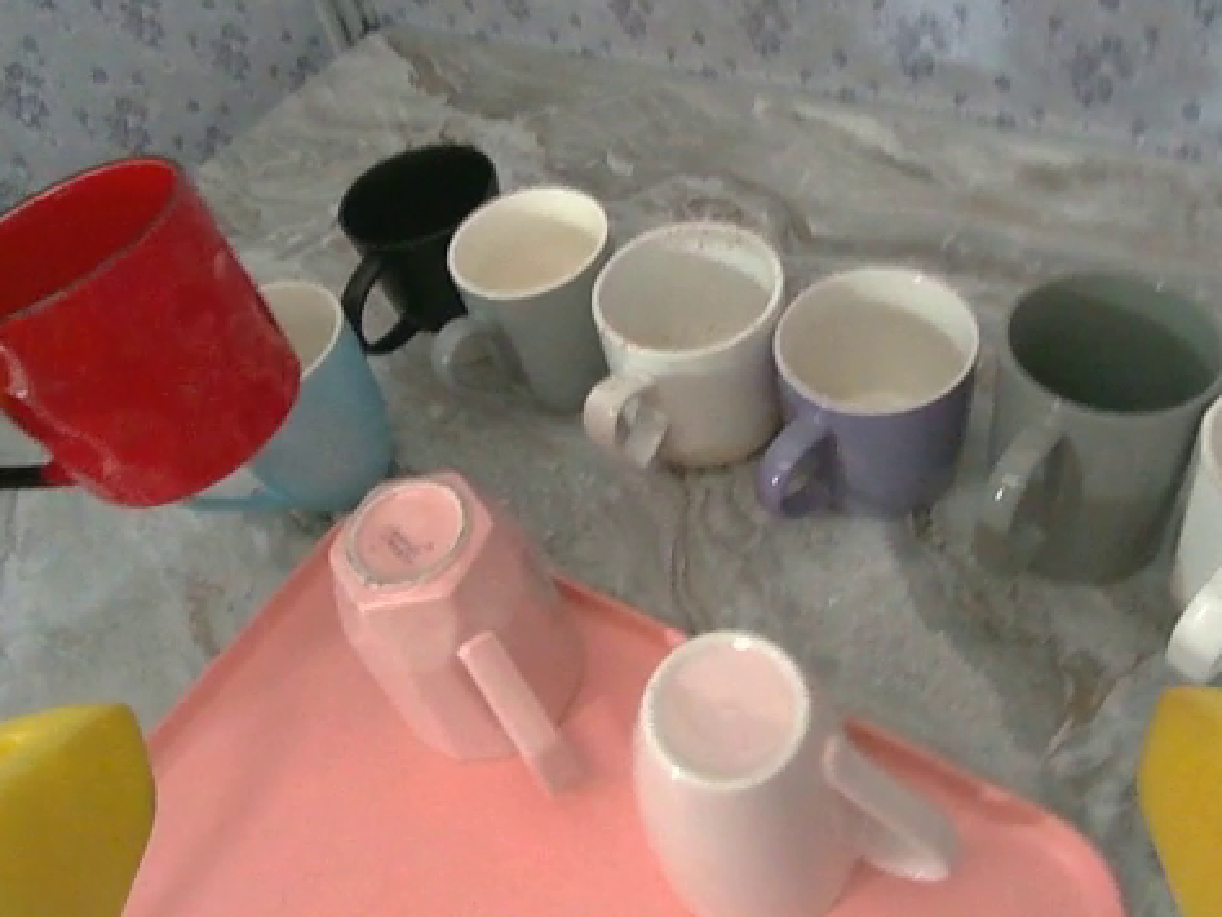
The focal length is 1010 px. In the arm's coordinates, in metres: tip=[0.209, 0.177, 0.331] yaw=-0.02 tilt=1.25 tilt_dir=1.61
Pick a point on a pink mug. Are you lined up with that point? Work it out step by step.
Pink mug: at (455, 608)
Where the gripper would land, going straight down: below the image
Gap right in the image: about -0.104 m
Gap up in the image: about 0.154 m
Image right, in the arm's axes = (cos(yaw), sin(yaw)) = (cos(-0.02), sin(-0.02)) = (1.000, -0.020)
Image up, in the arm's axes = (-sin(yaw), cos(yaw)) = (0.020, 1.000)
Move = gap right * image right + gap up * image up = -0.104 * (1.000, -0.020) + 0.154 * (0.020, 1.000) = (-0.101, 0.156) m
New position = tip + move = (0.209, 0.177) + (-0.101, 0.156) = (0.108, 0.333) m
Distance to move = sqrt((-0.101)^2 + 0.156^2) = 0.186 m
Lined up (within 0.02 m)? 0.186 >= 0.02, so no
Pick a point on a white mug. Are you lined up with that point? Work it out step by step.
White mug: at (750, 778)
Where the gripper would land, going straight down: below the image
Gap right in the image: about -0.006 m
Gap up in the image: about 0.085 m
Image right, in the arm's axes = (cos(yaw), sin(yaw)) = (cos(-0.02), sin(-0.02)) = (1.000, -0.020)
Image up, in the arm's axes = (-sin(yaw), cos(yaw)) = (0.020, 1.000)
Move = gap right * image right + gap up * image up = -0.006 * (1.000, -0.020) + 0.085 * (0.020, 1.000) = (-0.004, 0.085) m
New position = tip + move = (0.209, 0.177) + (-0.004, 0.085) = (0.205, 0.262) m
Distance to move = sqrt((-0.004)^2 + 0.085^2) = 0.085 m
Lined up (within 0.02 m)? 0.085 >= 0.02, so no
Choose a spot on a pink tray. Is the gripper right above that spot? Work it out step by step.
Pink tray: at (326, 856)
Where the gripper would land, going straight down: below the image
Gap right in the image: about -0.186 m
Gap up in the image: about 0.110 m
Image right, in the arm's axes = (cos(yaw), sin(yaw)) = (cos(-0.02), sin(-0.02)) = (1.000, -0.020)
Image up, in the arm's axes = (-sin(yaw), cos(yaw)) = (0.020, 1.000)
Move = gap right * image right + gap up * image up = -0.186 * (1.000, -0.020) + 0.110 * (0.020, 1.000) = (-0.184, 0.114) m
New position = tip + move = (0.209, 0.177) + (-0.184, 0.114) = (0.025, 0.291) m
Distance to move = sqrt((-0.184)^2 + 0.114^2) = 0.216 m
Lined up (within 0.02 m)? 0.216 >= 0.02, so no
